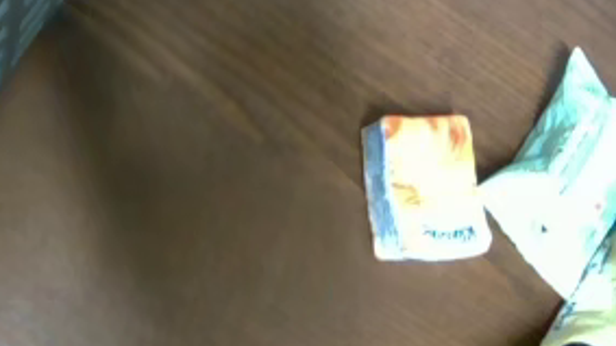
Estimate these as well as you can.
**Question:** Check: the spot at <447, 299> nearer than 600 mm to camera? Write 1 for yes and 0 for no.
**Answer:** 1

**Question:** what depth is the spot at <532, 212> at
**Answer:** 401 mm

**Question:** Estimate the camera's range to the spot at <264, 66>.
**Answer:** 393 mm

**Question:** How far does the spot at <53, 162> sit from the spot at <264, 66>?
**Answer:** 127 mm

